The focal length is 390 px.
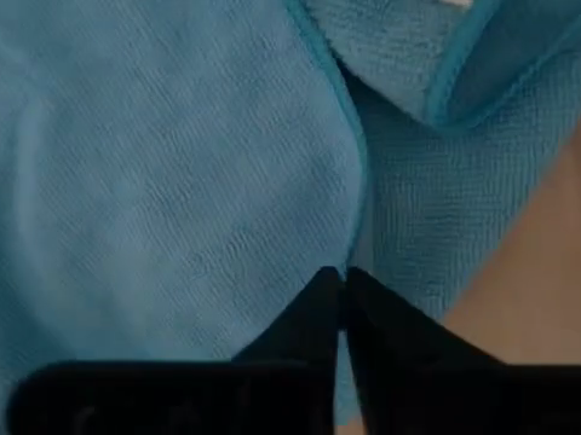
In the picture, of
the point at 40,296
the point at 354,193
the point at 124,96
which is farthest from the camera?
the point at 40,296

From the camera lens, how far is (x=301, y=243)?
12.9 cm

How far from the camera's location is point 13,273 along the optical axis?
0.549 feet

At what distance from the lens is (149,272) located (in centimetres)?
14.7

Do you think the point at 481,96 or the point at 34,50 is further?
the point at 34,50

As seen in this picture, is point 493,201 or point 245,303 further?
point 245,303

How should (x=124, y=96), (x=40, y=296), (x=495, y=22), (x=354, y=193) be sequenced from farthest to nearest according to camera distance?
(x=40, y=296) > (x=124, y=96) > (x=354, y=193) > (x=495, y=22)

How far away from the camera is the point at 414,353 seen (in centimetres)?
6.0

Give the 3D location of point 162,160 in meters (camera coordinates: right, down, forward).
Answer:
(-0.044, -0.020, 0.139)

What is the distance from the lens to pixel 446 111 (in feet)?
0.336

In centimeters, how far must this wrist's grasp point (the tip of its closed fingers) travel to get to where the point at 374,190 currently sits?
3.2

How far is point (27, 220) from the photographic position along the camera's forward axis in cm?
16.0

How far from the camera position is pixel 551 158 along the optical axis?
4.10 inches

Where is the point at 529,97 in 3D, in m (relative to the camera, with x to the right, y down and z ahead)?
(0.065, -0.033, 0.103)

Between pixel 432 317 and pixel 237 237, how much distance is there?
2.71 inches

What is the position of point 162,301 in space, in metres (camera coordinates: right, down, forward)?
(-0.047, 0.031, 0.148)

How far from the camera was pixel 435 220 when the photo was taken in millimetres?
117

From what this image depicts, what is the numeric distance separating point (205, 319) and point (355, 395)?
0.059 m

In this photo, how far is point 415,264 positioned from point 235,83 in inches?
3.19

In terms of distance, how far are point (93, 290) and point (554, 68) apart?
0.172m

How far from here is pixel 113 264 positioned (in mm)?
152

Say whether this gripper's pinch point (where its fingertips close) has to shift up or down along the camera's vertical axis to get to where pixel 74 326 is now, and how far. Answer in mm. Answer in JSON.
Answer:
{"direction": "down", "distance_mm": 25}

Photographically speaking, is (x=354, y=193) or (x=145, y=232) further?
(x=145, y=232)

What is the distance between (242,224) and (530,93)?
3.71 inches

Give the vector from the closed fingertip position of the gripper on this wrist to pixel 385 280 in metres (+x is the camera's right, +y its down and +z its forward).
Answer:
(0.014, 0.000, 0.016)

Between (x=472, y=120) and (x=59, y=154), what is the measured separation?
145mm

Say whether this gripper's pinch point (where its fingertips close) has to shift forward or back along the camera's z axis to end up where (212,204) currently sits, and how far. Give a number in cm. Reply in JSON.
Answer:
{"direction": "forward", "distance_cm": 2.7}
